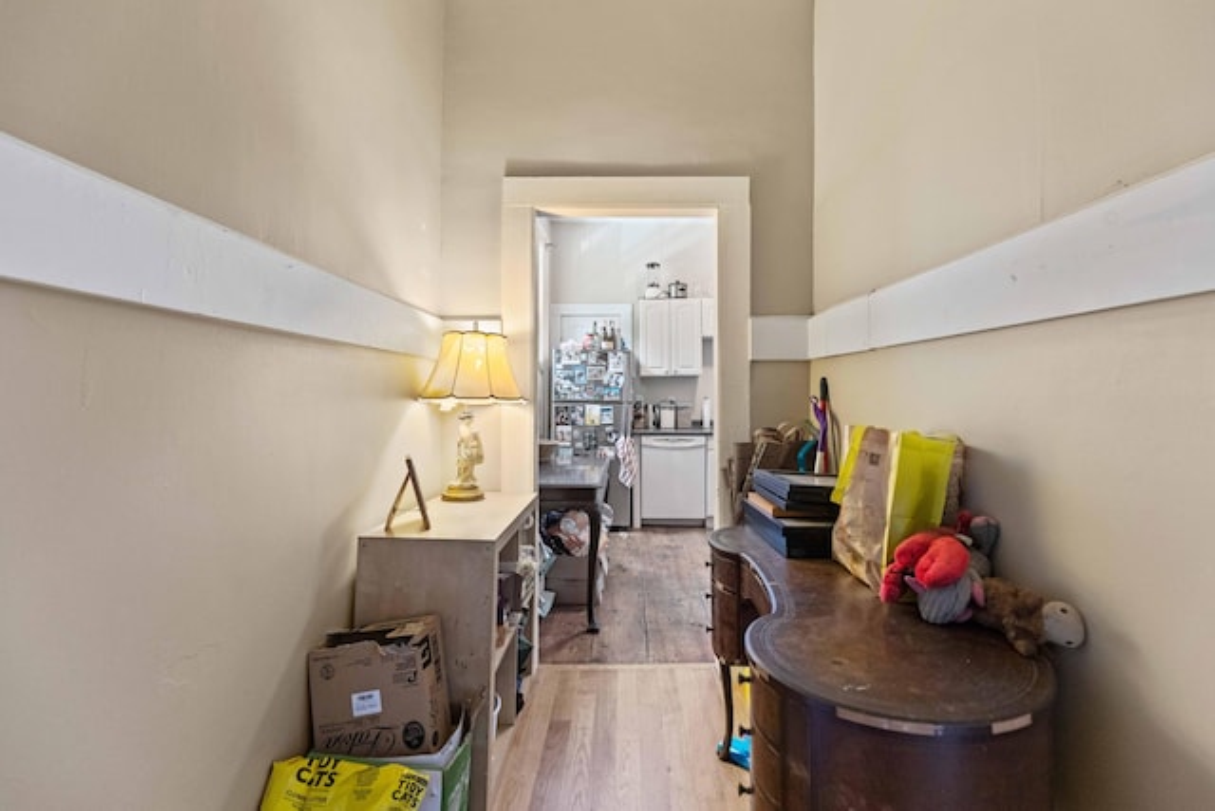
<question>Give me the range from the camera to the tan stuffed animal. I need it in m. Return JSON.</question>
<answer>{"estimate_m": 1.17}</answer>
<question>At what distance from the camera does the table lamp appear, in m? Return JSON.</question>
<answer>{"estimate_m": 2.17}</answer>
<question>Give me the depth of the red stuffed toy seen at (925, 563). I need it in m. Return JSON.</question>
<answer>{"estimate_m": 1.26}</answer>
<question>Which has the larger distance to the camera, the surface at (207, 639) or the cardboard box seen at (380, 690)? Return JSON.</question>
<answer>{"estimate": "cardboard box seen at (380, 690)"}</answer>
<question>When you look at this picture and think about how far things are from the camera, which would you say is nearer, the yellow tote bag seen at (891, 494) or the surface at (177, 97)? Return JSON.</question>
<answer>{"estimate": "surface at (177, 97)"}</answer>
